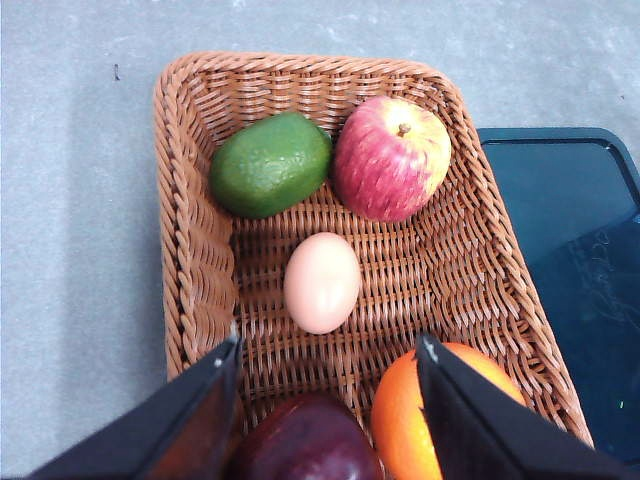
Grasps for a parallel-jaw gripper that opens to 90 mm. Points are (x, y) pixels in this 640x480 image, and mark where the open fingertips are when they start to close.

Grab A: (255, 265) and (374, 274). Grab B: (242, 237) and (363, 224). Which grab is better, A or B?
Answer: A

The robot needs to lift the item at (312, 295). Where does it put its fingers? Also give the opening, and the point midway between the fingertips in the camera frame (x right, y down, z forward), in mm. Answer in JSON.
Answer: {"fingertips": [[263, 287], [367, 292]], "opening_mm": 65, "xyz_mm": [-10, 31, 275]}

